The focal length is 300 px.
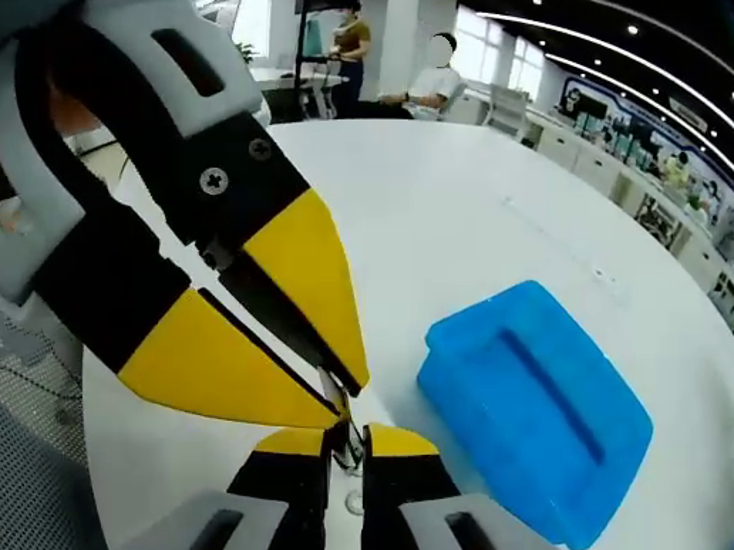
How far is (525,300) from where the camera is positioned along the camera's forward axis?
8.33 inches

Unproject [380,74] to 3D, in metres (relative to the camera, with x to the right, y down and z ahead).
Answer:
(0.219, -2.556, 3.221)

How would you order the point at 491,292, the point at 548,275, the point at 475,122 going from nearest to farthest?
the point at 491,292, the point at 548,275, the point at 475,122

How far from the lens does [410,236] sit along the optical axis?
325mm

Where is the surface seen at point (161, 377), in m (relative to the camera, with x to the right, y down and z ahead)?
(-0.033, 0.017, 0.039)

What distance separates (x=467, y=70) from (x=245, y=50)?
3408mm

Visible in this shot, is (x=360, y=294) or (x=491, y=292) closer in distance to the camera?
(x=360, y=294)

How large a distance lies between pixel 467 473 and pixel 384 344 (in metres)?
0.111

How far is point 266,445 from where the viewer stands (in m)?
0.078

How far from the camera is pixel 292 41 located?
116.37 inches

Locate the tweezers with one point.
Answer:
(343, 437)

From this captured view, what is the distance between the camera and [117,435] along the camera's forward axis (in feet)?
0.399

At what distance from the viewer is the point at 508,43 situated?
3.535 metres

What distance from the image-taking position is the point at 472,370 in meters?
0.205

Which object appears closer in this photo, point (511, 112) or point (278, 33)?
point (511, 112)

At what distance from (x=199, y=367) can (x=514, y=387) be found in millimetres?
219

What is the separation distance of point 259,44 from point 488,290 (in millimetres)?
4148

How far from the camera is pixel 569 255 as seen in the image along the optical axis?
363mm
